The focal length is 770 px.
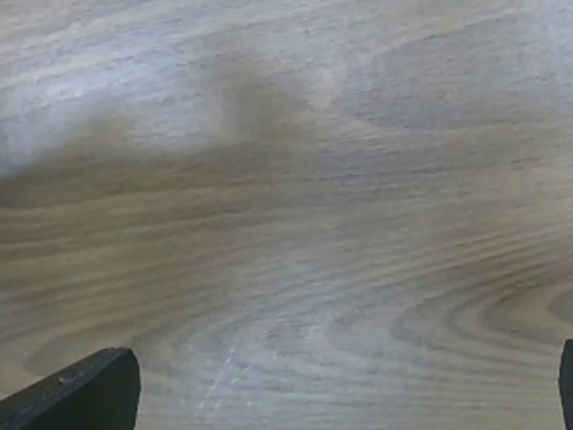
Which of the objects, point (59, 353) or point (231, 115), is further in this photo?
point (59, 353)

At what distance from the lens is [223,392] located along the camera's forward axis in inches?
9.58

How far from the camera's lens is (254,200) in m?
0.232

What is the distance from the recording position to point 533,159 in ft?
0.677

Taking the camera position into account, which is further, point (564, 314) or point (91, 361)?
point (564, 314)

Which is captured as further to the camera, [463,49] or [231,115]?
[231,115]

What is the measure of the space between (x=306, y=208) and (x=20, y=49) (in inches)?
4.00

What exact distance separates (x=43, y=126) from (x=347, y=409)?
129 mm

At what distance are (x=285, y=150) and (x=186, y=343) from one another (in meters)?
0.070

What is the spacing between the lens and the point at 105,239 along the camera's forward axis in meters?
0.248

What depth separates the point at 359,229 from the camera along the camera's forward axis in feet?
0.733

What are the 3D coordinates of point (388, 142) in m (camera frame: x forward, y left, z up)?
(0.218, -0.029, 0.020)

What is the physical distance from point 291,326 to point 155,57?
9.0 cm

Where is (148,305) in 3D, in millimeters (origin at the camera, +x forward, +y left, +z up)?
(247, 43, -29)

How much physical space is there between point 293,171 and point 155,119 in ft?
0.148

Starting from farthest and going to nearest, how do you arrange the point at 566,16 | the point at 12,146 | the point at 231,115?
the point at 12,146 > the point at 231,115 > the point at 566,16

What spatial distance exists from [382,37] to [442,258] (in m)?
0.064

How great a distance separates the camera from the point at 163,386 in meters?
0.249

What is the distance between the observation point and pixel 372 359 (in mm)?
228

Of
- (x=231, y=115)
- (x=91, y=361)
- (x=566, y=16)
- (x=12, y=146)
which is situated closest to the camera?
(x=91, y=361)

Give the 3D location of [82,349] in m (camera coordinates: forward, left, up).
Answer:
(0.256, 0.066, -0.044)

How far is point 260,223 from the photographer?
0.232 m

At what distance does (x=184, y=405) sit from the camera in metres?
0.248
